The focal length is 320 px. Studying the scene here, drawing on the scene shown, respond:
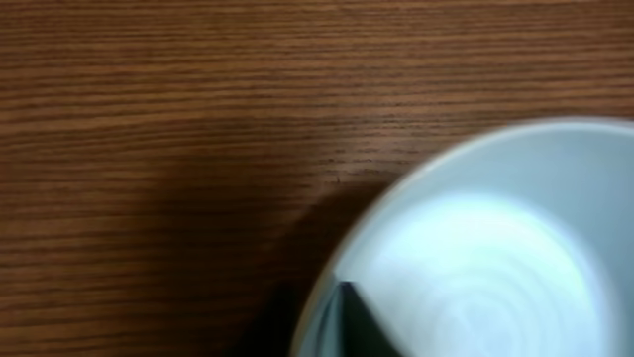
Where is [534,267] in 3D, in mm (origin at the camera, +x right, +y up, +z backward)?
(75, -30, -111)

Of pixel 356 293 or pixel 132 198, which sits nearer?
pixel 356 293

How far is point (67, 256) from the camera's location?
4.29 inches

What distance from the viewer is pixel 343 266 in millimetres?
109

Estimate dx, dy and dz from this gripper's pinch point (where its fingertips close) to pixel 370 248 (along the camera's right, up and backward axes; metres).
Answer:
(0.019, 0.010, -0.014)

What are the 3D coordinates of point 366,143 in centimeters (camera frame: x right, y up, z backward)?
(1.7, 1.3, -11.8)

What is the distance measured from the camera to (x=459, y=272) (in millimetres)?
110

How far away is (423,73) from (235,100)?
72 mm

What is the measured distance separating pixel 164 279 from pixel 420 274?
87 millimetres

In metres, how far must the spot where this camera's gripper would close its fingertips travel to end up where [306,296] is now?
0.02

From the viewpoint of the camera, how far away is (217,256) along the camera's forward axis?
11.1 cm

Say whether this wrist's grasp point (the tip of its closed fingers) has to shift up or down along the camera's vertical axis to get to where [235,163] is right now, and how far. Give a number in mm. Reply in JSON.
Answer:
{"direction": "up", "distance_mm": 40}

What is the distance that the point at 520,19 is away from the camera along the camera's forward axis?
12.7cm

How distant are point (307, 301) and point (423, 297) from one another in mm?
39

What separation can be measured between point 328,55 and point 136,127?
76mm

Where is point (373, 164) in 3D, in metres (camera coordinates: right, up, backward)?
(0.020, 0.006, -0.117)

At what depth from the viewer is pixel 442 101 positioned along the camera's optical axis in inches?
4.79

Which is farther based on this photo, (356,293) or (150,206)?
(150,206)

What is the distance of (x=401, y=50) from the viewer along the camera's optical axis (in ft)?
0.41

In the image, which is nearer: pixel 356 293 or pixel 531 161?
pixel 356 293

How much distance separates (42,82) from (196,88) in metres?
0.06

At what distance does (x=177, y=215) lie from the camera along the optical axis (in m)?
0.11

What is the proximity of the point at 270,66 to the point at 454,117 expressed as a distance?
72mm

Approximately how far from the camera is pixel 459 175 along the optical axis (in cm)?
11.4

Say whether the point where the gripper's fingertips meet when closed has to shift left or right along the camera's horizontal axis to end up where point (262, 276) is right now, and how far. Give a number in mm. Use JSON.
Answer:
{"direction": "left", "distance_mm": 19}
